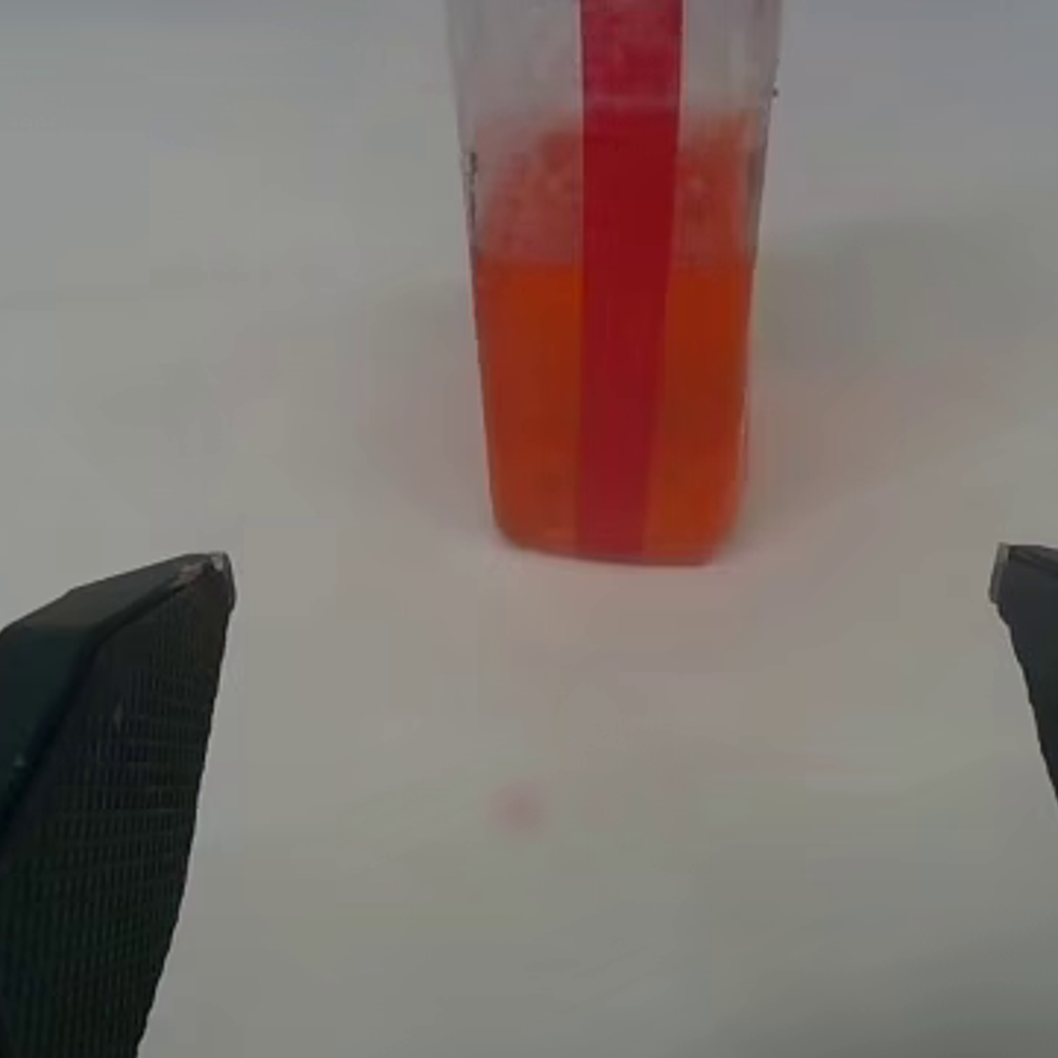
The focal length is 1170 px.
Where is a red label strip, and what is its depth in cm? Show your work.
Pixel: (625, 282)
Edges: (585, 168), (676, 167)
Size in pixels = sqrt((676 - 585)^2 + (168 - 167)^2) = 91 px
Real size: about 1.2 cm
Distance from the camera = focal length * real size / size in pixels = 1170 * 1.2 / 91 = 15.4 cm
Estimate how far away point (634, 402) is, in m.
0.18
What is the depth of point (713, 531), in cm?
19.7
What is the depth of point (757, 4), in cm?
14.6
